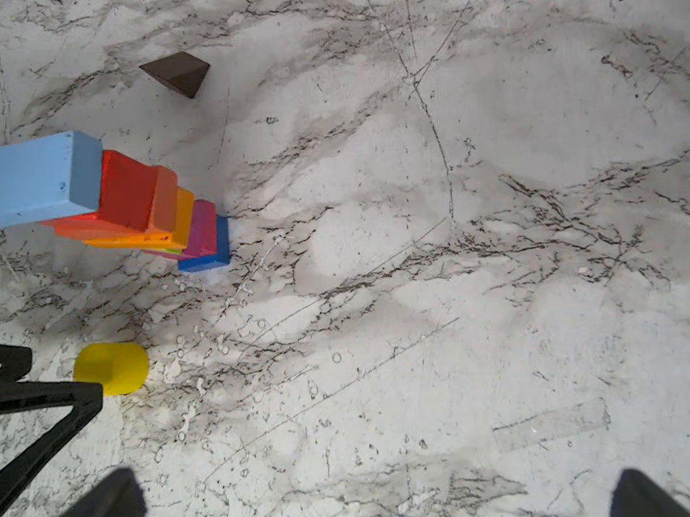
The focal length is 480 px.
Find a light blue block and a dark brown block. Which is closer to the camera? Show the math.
Light blue block: at (37, 179), depth ≈ 19.1 cm
Dark brown block: at (180, 69), depth ≈ 33.7 cm
Comparison: 19.1 < 33.7
Answer: light blue block
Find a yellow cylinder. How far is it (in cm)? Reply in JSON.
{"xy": [113, 365], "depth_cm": 29.1}
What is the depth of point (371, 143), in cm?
30.5
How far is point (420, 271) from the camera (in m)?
0.28
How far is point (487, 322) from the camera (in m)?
0.27
